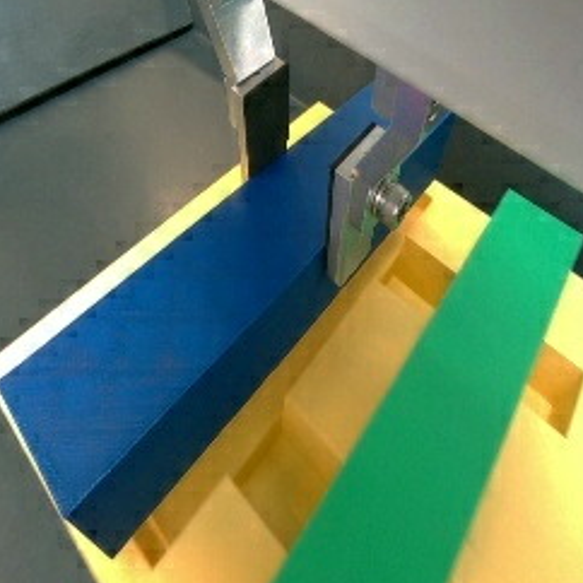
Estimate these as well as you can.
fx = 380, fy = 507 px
Query: Distance from camera: which is greater, the spot at pixel 66,531 or the spot at pixel 71,215?
Result: spot at pixel 71,215
Query: Distance from camera: which is greater, the spot at pixel 75,519 or the spot at pixel 145,107?
Result: spot at pixel 145,107
Query: Distance from camera: which is greater, the spot at pixel 249,66 or the spot at pixel 172,22?
Result: spot at pixel 172,22
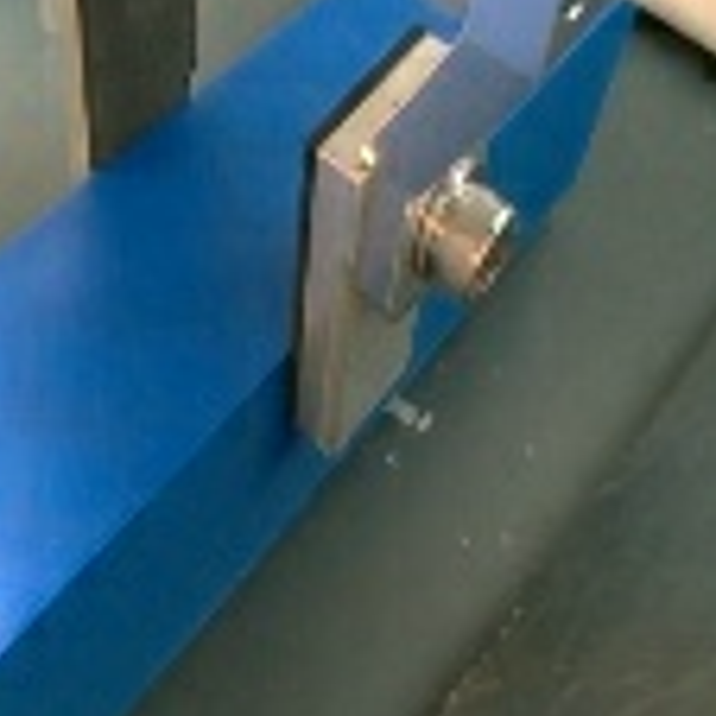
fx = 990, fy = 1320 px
Query: Distance from camera: which is greater, the spot at pixel 294,434 or the spot at pixel 15,548?
Result: spot at pixel 294,434
Query: Distance from camera: which is greater, the spot at pixel 104,472 or the spot at pixel 256,649?
Result: spot at pixel 256,649
Query: Distance from camera: which is greater, the spot at pixel 218,446 or the spot at pixel 3,47?
Result: spot at pixel 3,47
